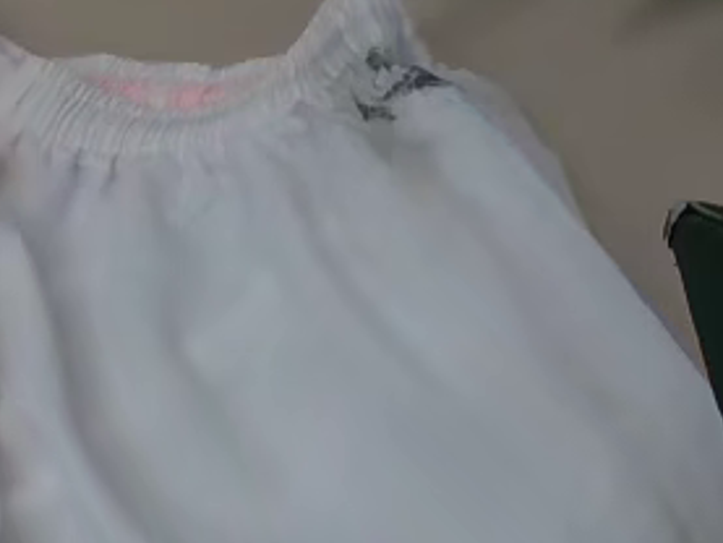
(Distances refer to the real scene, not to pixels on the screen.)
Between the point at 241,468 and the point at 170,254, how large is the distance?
0.066m

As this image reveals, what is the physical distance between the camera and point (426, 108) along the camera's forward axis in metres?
0.284

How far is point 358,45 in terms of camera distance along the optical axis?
0.301 m

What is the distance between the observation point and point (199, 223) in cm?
27.7

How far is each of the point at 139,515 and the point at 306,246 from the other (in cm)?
7.9

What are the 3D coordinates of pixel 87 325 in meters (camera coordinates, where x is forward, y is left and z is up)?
(0.260, 0.071, -0.014)

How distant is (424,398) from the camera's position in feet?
0.780

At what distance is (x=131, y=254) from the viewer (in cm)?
27.4

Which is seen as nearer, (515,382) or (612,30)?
(515,382)

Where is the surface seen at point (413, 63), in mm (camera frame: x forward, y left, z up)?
(293, -14, 59)

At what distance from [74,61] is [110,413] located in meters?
0.143

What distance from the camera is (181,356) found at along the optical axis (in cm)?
25.3

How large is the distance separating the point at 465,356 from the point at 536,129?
0.074 meters

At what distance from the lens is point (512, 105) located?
0.933 ft

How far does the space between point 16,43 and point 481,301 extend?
0.693 ft

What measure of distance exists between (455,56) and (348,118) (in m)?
0.044

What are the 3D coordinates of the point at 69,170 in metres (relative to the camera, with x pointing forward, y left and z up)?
(0.296, 0.086, 0.029)

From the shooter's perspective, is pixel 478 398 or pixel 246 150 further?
pixel 246 150

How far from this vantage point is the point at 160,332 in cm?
25.7

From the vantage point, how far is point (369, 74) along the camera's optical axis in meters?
0.295
